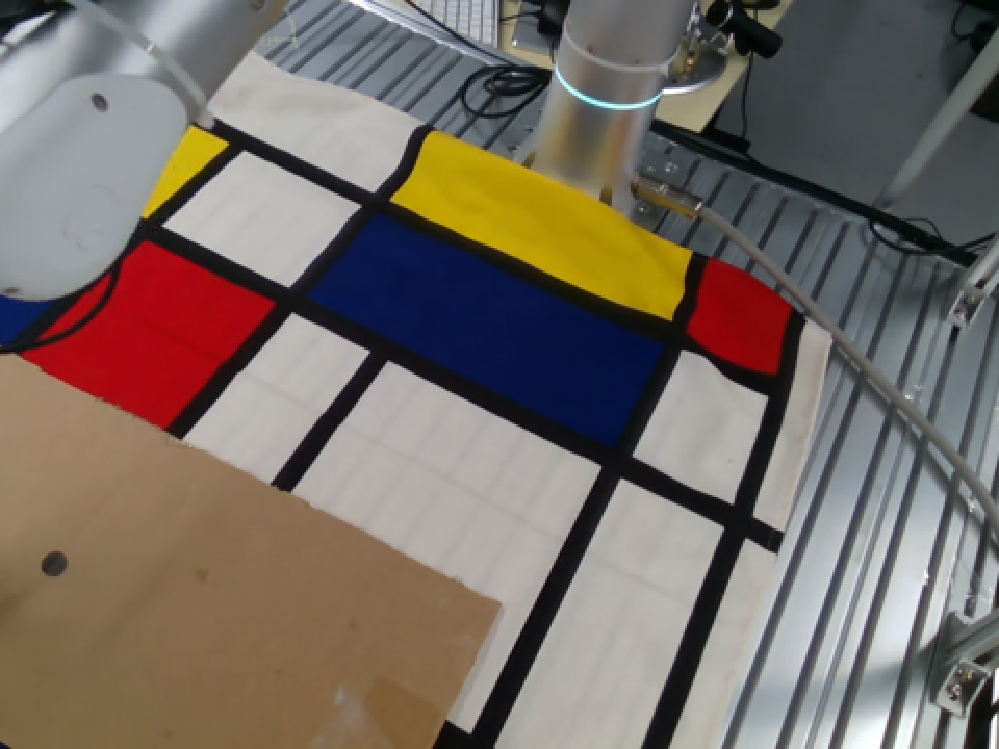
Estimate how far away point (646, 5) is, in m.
0.922
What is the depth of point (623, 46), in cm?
96.0
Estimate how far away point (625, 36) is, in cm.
95.1
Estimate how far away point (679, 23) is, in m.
0.954
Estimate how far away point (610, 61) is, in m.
0.977
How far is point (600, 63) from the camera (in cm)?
98.3
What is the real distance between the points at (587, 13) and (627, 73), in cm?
7.4
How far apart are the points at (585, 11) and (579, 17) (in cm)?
1.3
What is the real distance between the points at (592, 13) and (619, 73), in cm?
6.8
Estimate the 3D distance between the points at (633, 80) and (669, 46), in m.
0.047
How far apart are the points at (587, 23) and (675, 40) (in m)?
0.092
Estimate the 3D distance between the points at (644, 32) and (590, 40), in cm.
5.8
